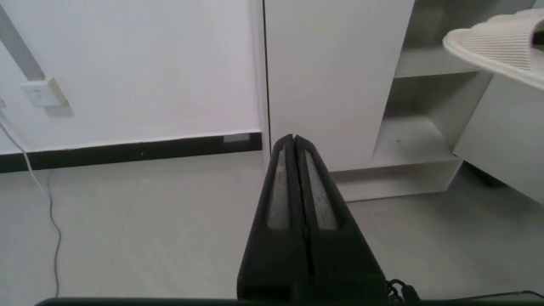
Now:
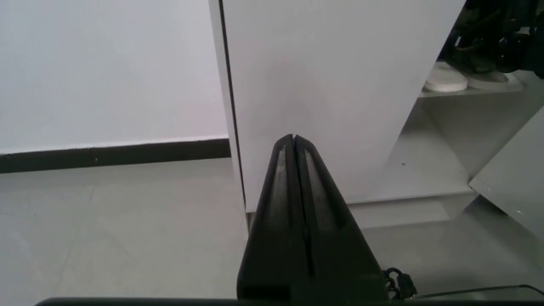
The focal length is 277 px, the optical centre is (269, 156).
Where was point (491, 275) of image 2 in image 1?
[479, 229]
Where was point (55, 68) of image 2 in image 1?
[124, 75]
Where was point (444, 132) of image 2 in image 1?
[428, 116]
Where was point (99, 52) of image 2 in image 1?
[158, 62]
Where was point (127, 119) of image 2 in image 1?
[173, 116]
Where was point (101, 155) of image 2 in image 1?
[148, 149]
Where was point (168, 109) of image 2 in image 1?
[206, 107]
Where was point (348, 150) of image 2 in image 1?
[350, 115]
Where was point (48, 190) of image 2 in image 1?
[104, 179]
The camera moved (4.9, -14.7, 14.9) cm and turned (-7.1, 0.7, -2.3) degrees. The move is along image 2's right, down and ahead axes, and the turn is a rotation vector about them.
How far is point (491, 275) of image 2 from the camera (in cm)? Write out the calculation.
Same point in image 1: (479, 229)
Lens distortion: small
With the camera's turn undone = (479, 229) rotated by (7.1, -0.7, 2.3) degrees = (466, 201)
Parallax in y = 201 − 275 = -74 px
Pixels from centre = 201 − 156 = 45 px
Depth = (focal length × move down − pixels from centre × move ahead) / parallax = (277 × (-14.7) − 45 × 14.9) / (-74) = (-4071.9 − 670.5) / (-74) = -4742.4 / (-74) = 64.1 cm
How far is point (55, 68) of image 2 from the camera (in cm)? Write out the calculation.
Same point in image 1: (124, 75)
Lens distortion: small
With the camera's turn undone = (124, 75) rotated by (7.1, -0.7, 2.3) degrees = (117, 29)
Parallax in x = 117 − 55 = 62 px
Pixels from centre = 117 − 269 = -152 px
Depth = (focal length × move right − pixels from centre × move ahead) / parallax = (277 × 4.9 − (-152) × 14.9) / 62 = (1357.3 − (-2264.8)) / 62 = 3622.1 / 62 = 58.4 cm
